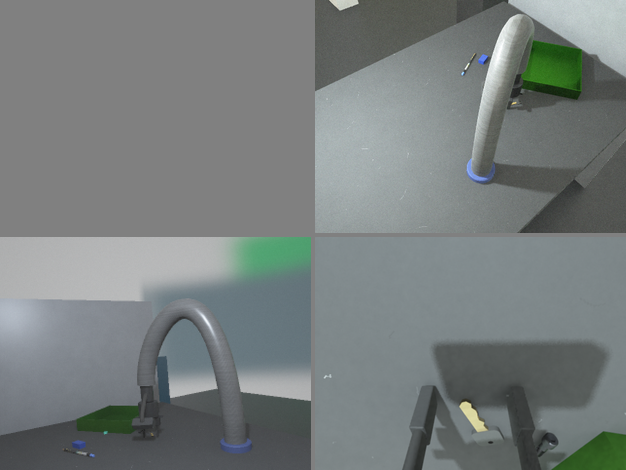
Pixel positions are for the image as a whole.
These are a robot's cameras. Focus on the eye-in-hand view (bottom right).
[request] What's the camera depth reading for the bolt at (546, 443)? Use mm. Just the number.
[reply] 114
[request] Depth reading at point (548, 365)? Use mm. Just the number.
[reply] 82
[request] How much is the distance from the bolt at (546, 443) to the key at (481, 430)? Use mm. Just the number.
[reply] 45
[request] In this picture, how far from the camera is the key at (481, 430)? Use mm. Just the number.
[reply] 115
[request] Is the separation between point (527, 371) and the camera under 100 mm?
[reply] Yes.
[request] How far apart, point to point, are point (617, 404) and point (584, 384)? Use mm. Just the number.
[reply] 29
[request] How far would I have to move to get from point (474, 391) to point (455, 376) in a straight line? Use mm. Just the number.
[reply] 15
